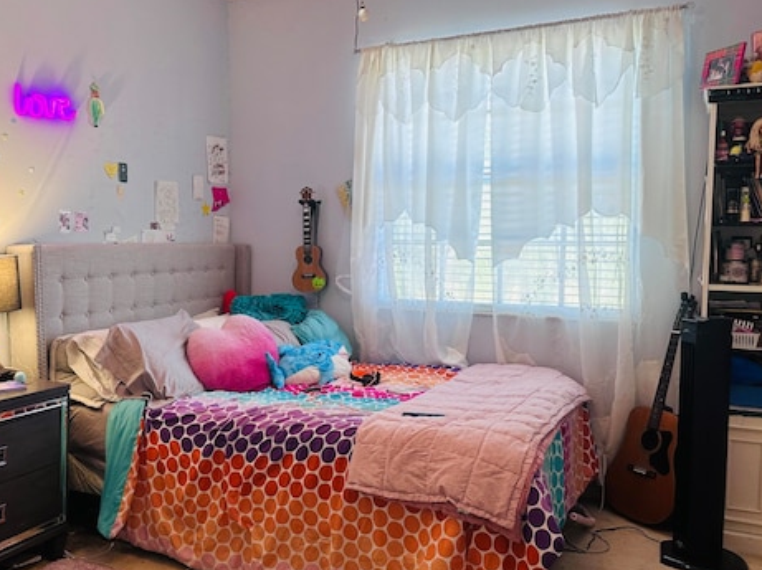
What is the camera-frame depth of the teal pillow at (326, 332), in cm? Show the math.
Edges: (291, 327), (350, 341)
True span across the line of sight ~ 33.3 cm
Span in the image = sqrt((350 - 291)**2 + (341 - 327)**2) = 61 px
Focal length ~ 730 px
Depth = focal length * true span / span in the image = 730 * 33.3 / 61 = 398.5 cm
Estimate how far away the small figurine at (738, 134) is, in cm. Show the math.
Edges: (739, 117), (737, 156)
True span across the line of sight ~ 17.2 cm
Span in the image = sqrt((739 - 737)**2 + (156 - 117)**2) = 39 px
Depth = focal length * true span / span in the image = 730 * 17.2 / 39 = 321.9 cm
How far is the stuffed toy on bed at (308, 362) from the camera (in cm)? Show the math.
Edges: (268, 369), (349, 360)
True span across the line of sight ~ 38.7 cm
Span in the image = sqrt((349 - 268)**2 + (369 - 360)**2) = 81 px
Depth = focal length * true span / span in the image = 730 * 38.7 / 81 = 348.8 cm
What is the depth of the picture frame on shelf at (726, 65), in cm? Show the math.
Edges: (745, 42), (702, 87)
True span across the line of sight ~ 26.6 cm
Span in the image = sqrt((745 - 702)**2 + (87 - 42)**2) = 62 px
Depth = focal length * true span / span in the image = 730 * 26.6 / 62 = 313.2 cm
